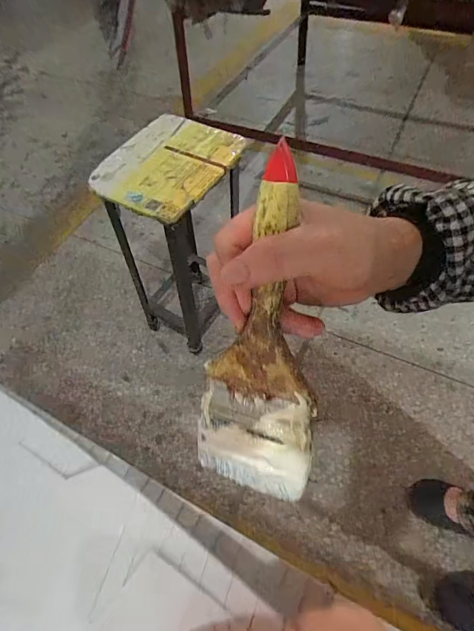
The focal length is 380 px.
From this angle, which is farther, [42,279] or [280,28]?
[280,28]

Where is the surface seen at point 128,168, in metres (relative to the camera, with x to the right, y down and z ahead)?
(-0.218, -0.294, 0.753)

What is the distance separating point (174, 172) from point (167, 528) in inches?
26.07

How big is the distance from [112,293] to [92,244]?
23.5 cm

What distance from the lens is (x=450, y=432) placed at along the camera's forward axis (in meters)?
0.98

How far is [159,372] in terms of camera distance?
110.0 centimetres

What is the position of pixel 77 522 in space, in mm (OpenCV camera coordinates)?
(-101, 132, 239)

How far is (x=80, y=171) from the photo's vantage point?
157.5cm

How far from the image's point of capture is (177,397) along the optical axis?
1050 mm

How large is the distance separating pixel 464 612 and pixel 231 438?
88.8cm

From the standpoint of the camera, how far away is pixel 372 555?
0.83 metres

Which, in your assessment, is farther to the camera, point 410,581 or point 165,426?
point 165,426

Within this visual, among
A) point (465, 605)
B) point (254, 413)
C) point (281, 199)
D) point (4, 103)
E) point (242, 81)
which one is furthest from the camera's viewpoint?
point (4, 103)

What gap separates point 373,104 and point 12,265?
5.941ft

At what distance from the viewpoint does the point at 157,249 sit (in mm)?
1355

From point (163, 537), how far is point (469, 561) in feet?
3.00

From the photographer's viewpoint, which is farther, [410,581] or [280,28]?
[280,28]

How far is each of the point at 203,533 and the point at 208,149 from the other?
72.5 centimetres

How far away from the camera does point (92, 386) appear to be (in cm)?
106.0

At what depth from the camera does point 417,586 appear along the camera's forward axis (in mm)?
801

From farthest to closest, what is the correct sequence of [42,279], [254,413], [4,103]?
[4,103]
[42,279]
[254,413]

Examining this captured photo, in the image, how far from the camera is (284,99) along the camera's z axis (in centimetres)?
207.4

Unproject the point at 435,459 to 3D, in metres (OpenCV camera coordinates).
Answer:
(0.502, 0.365, 0.954)
